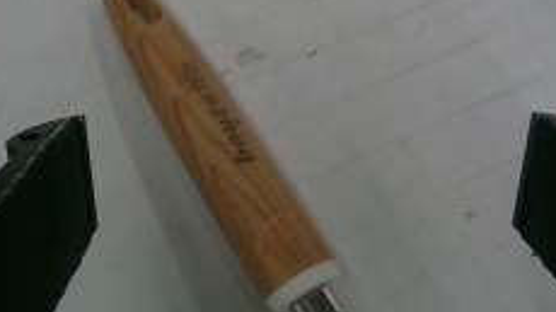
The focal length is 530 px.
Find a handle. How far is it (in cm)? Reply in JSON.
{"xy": [276, 240], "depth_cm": 12.6}
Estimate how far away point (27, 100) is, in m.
0.18
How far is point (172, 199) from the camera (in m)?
0.16
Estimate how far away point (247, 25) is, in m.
0.18
